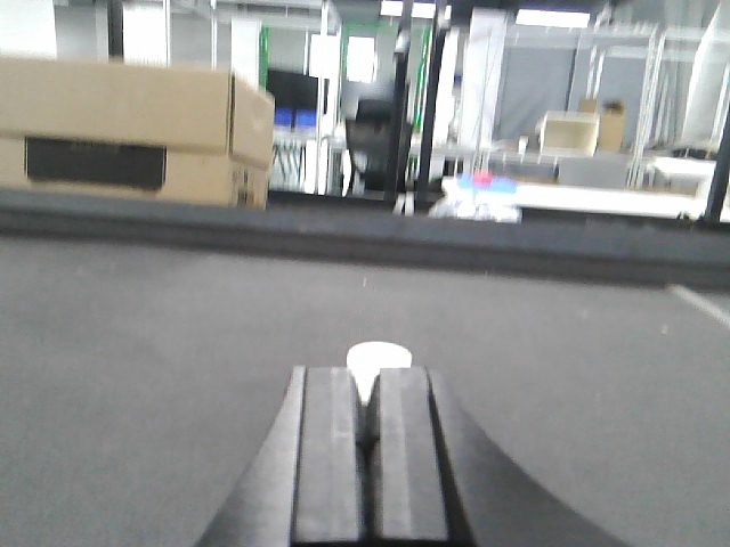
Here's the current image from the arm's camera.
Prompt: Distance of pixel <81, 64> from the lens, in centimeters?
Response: 92.6 cm.

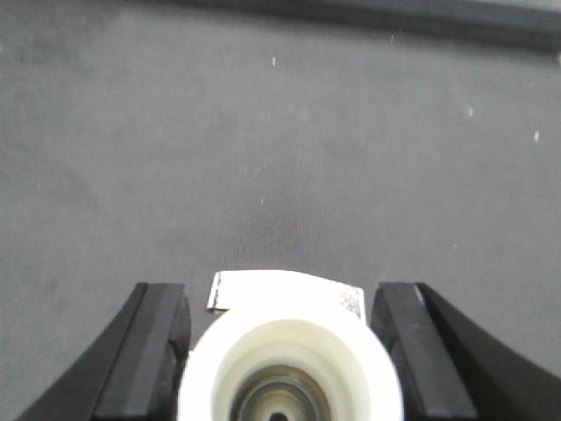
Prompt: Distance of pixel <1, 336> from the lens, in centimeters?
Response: 41.5 cm.

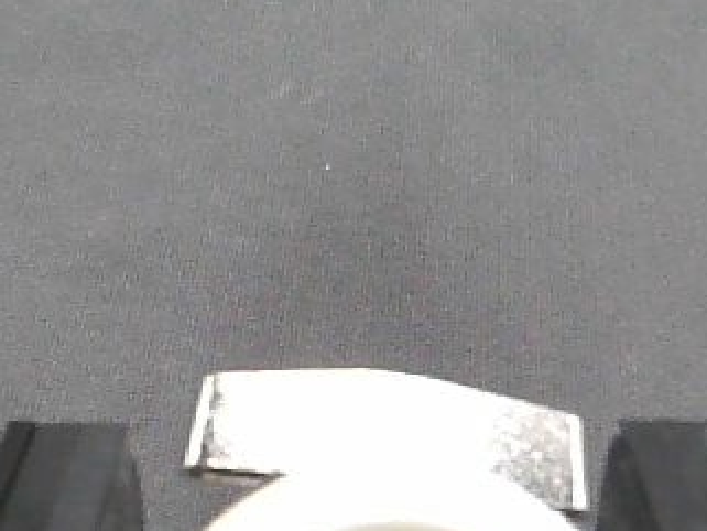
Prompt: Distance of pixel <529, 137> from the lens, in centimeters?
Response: 55.9 cm.

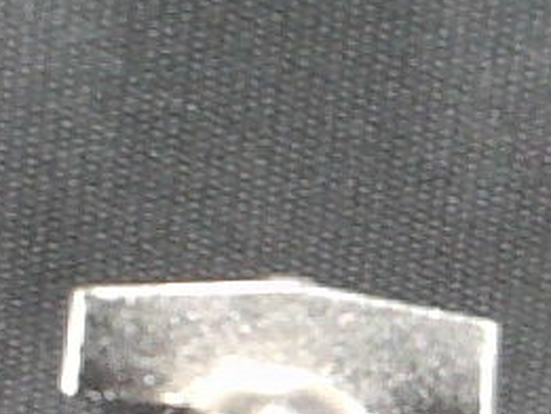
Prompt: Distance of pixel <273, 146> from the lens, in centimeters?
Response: 14.5 cm.

